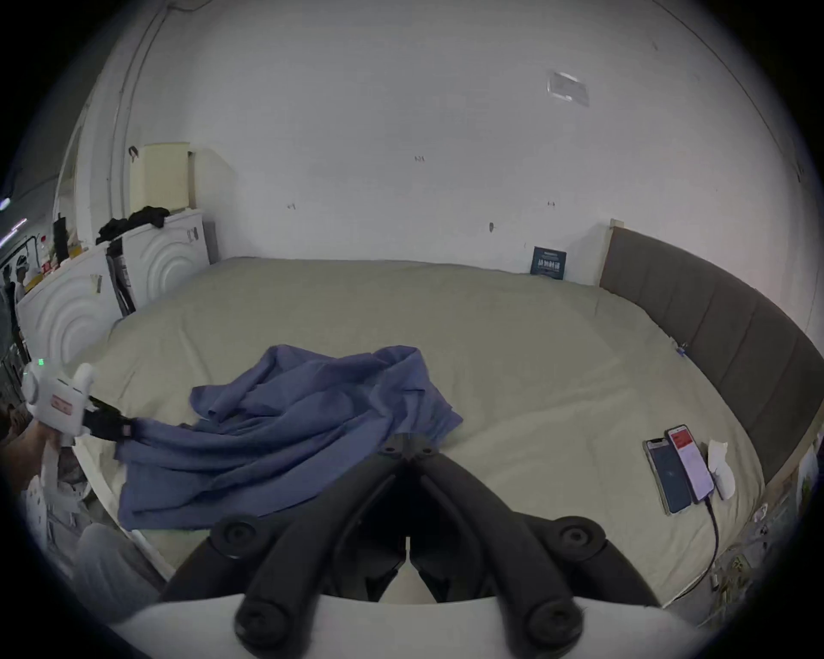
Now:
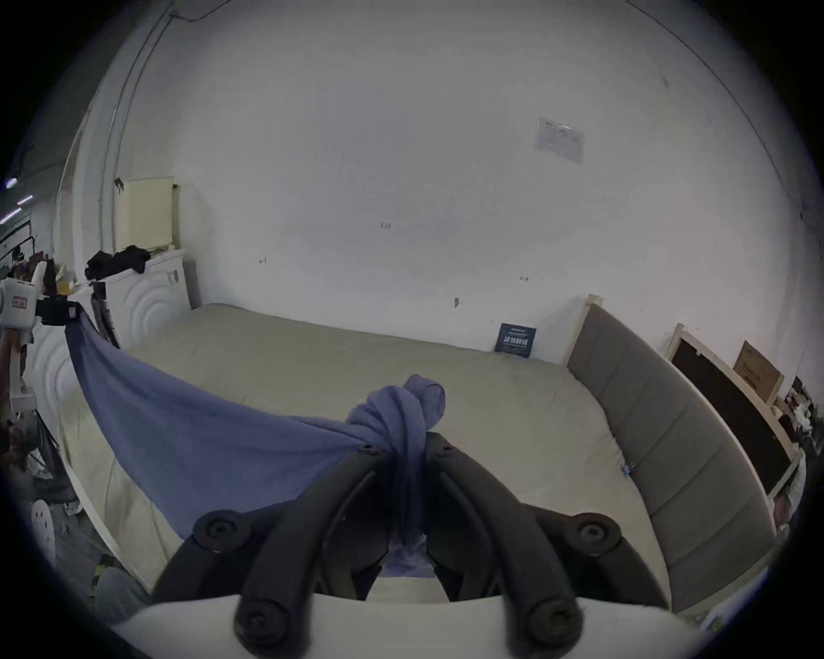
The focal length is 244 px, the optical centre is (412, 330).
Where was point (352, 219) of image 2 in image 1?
[384, 154]
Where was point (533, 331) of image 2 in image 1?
[564, 255]
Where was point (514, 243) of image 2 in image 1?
[538, 171]
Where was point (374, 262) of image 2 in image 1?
[408, 192]
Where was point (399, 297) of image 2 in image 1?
[435, 224]
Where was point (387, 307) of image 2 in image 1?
[422, 235]
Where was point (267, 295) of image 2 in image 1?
[294, 240]
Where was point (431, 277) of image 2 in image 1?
[464, 203]
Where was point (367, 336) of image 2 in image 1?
[406, 263]
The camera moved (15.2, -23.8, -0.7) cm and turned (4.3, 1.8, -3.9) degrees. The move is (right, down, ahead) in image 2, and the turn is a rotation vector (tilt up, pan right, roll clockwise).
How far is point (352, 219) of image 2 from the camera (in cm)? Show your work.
In image 1: (384, 154)
Lens distortion: too large to triangulate
Depth ≈ 93.9 cm
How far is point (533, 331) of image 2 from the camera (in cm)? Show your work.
In image 1: (564, 255)
Lens distortion: too large to triangulate
Depth ≈ 104.0 cm
